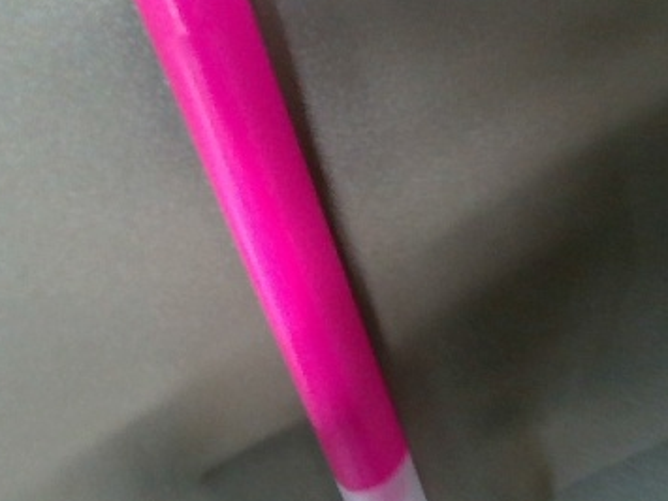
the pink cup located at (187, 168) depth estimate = No pink cup in view.
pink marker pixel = (288, 260)
